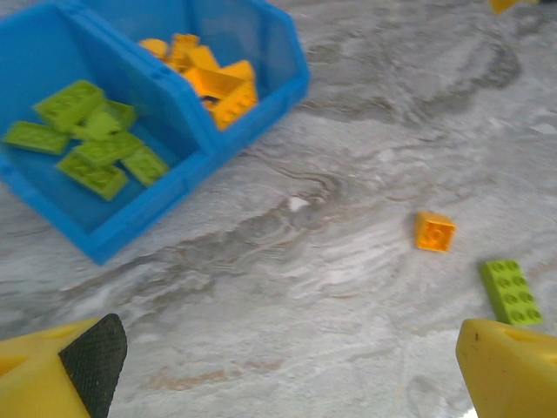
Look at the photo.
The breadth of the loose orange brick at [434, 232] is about 4.0 cm.
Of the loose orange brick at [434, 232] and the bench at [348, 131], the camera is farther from the bench.
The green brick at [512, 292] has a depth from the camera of 32.9 cm.
